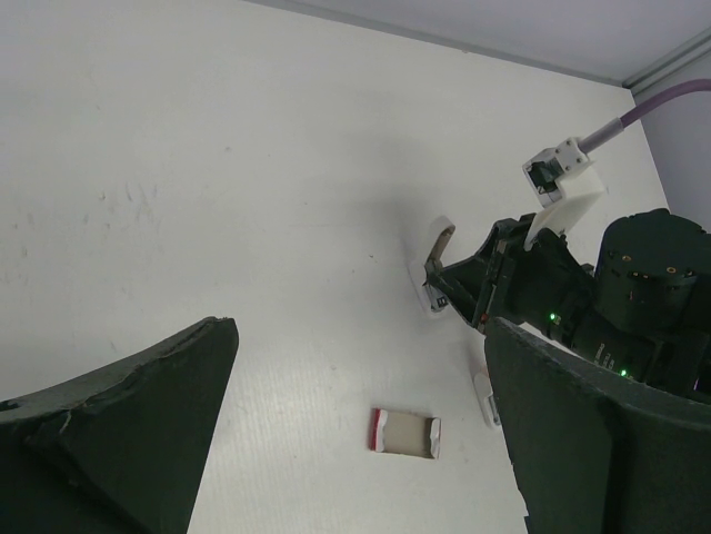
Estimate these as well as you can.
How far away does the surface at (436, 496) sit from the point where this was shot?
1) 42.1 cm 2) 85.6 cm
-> 1)
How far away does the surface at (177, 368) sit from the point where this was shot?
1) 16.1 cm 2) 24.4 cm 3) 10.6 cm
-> 3)
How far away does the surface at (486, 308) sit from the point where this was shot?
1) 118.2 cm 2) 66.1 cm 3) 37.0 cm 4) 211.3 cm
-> 3)
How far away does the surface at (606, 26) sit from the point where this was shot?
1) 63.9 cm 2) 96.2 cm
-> 1)
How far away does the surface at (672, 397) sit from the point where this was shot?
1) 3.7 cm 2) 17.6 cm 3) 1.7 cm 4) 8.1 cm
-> 4)
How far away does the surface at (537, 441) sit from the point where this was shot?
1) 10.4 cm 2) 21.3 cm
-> 1)
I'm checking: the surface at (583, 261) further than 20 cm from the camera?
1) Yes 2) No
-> 1)
